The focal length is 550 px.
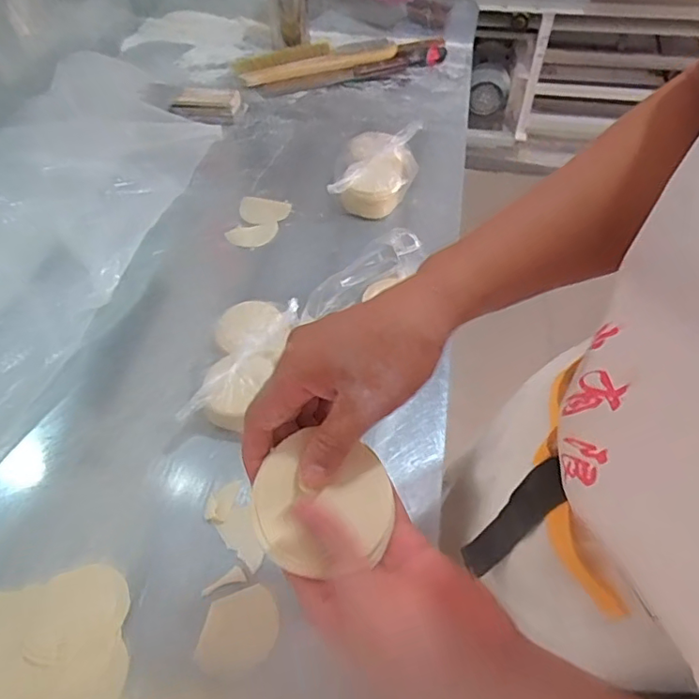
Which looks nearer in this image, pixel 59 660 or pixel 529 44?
pixel 59 660

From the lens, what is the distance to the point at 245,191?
962 mm

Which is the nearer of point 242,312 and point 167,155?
point 242,312

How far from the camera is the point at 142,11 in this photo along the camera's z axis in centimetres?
128.1

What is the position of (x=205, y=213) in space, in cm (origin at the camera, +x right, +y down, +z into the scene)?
(-24.3, -23.1, 91.1)

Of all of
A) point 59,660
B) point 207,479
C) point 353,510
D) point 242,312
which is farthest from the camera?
point 242,312

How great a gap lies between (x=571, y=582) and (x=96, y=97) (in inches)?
41.77

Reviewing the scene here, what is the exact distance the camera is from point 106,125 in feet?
2.651

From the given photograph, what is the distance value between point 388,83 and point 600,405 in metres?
1.130

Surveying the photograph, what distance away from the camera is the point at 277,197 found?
938mm

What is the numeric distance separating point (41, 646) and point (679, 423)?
56.2cm

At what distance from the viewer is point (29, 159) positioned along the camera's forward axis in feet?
2.510

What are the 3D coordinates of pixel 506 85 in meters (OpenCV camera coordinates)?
(0.711, -1.203, 2.459)

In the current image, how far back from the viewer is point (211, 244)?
2.862 ft

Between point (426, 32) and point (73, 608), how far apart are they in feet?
4.515

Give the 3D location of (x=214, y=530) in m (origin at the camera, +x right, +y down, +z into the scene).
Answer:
(-0.146, 0.194, 0.596)

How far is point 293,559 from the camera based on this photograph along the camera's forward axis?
33.1 cm

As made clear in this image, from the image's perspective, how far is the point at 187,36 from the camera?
1.332 metres

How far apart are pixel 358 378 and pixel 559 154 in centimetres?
263.2

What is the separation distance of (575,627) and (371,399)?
0.773ft

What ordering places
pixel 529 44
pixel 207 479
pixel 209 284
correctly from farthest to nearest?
pixel 529 44
pixel 209 284
pixel 207 479

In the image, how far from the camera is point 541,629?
450 millimetres

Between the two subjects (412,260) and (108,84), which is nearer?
(412,260)
